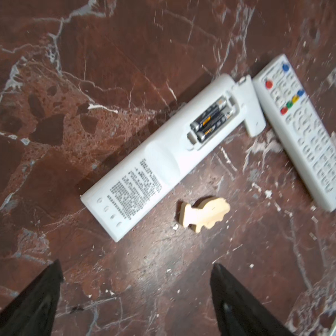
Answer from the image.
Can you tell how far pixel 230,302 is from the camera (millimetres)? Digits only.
80
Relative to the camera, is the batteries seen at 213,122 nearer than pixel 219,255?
Yep
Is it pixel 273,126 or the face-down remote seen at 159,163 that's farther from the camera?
pixel 273,126
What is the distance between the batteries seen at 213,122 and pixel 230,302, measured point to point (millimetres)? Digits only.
146
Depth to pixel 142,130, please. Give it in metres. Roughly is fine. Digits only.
0.18
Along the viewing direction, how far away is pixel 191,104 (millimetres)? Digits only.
188
